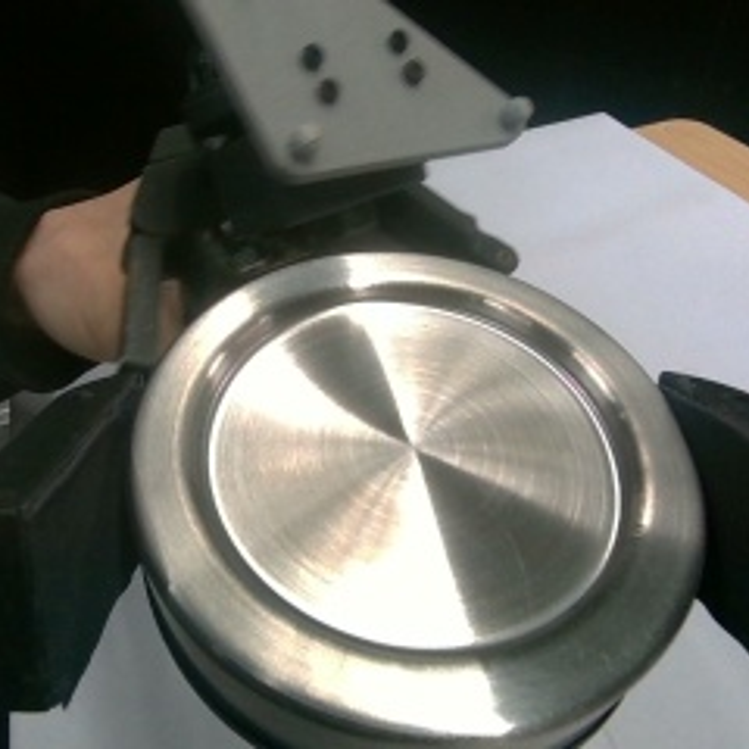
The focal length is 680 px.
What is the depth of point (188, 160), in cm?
16.5
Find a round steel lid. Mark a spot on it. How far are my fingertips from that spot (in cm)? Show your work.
Where the fingertips would meet: pixel (389, 413), depth ≈ 11.2 cm
Round steel lid: pixel (416, 494), depth ≈ 7.5 cm
Forward = object depth - fingertip depth = 7.5 - 11.2 = -3.7 cm
Right of the fingertips ≈ 0.0 cm
Down from the fingertips ≈ 0.7 cm
Total distance = √(forward² + right² + down²) = √((-3.7)² + 0.0² + 0.7²) = 3.8 cm
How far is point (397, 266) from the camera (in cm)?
9.1
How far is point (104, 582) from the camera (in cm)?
7.7
